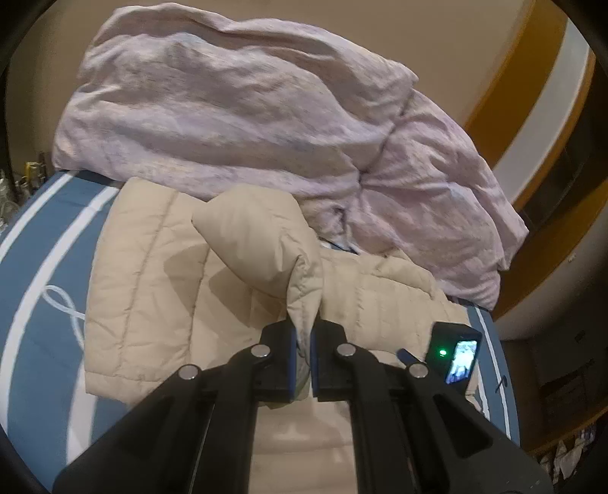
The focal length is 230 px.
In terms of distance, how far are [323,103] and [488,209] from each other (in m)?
0.409

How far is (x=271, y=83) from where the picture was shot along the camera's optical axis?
0.883 ft

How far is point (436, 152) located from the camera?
13.42 inches

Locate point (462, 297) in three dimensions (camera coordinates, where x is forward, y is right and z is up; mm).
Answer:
(479, 400, -123)

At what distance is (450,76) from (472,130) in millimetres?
144

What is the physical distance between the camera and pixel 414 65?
1.040 feet

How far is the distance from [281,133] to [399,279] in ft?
1.035

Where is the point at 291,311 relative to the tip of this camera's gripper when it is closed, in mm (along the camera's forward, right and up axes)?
(-24, -5, 5)

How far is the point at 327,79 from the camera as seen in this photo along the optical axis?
28.6 cm

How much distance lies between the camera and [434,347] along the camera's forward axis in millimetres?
175

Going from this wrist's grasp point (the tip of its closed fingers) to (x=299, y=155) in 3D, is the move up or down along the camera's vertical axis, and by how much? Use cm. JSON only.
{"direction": "up", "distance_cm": 17.6}

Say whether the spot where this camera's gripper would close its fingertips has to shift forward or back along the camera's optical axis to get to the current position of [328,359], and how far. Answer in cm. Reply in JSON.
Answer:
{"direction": "back", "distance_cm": 5.3}

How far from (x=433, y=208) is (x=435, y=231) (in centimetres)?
4.7

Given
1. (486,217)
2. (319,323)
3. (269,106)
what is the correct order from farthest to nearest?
(486,217) → (269,106) → (319,323)

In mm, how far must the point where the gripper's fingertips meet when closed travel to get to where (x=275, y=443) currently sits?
145

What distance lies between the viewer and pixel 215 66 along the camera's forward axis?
24.2 centimetres

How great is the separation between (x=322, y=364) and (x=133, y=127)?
0.401 metres

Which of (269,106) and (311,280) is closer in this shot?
(311,280)

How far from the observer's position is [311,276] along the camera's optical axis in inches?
4.56

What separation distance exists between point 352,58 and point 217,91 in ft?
0.680

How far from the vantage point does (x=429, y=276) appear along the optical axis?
0.443 m

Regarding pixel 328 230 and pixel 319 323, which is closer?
pixel 319 323

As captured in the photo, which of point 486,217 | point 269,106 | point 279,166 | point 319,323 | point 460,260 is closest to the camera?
point 319,323

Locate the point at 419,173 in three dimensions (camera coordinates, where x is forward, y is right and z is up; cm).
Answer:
(35.1, 20.0, 12.9)

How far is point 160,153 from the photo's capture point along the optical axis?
29.7cm

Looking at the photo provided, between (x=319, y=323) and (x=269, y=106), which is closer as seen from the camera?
(x=319, y=323)

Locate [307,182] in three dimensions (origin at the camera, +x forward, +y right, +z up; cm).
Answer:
(36.3, 0.7, 10.5)
